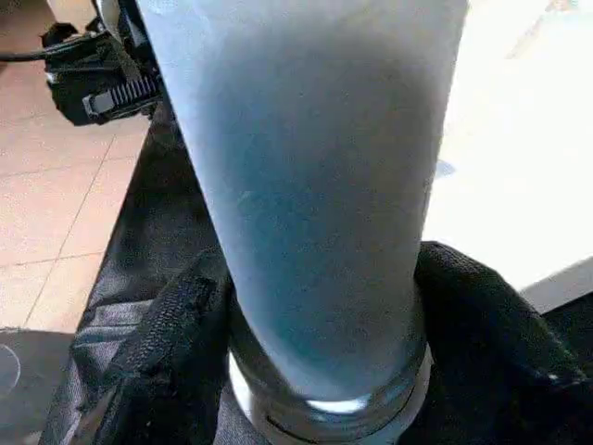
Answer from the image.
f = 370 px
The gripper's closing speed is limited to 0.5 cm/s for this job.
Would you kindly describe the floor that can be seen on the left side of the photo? The floor on the left is covered in pale, pinkish-beige tiles.
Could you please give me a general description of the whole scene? A large, smooth, bluish-grey object that narrows toward the bottom fills the middle of the view, with dark, textured shapes on either side of its lower end. Pale floor tiles and some black equipment are visible on the left, and a bright white surface is on the right.
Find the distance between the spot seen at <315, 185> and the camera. Roughly 53 mm.
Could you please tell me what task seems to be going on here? Gripping or handling an object
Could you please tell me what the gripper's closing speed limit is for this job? 0.5 cm/s
